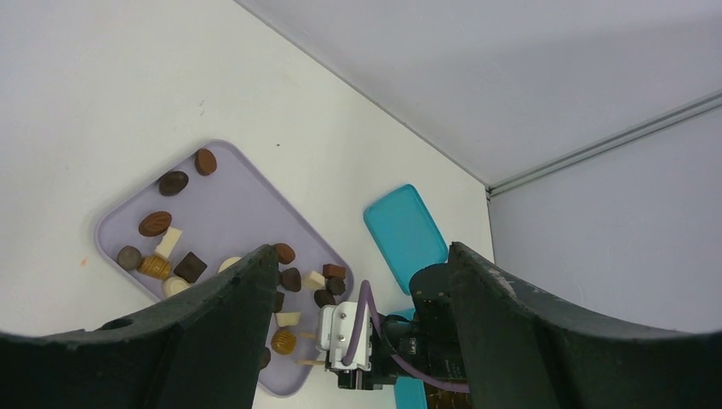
the spot at (359, 66) distance from viewpoint = 778mm.
estimated depth of the spot at (77, 147) = 395mm.
the spot at (345, 82) camera distance = 807mm.
far object the spot at (43, 93) vs the spot at (216, 67) = The spot at (216, 67).
the spot at (484, 212) distance from viewpoint = 1021mm.
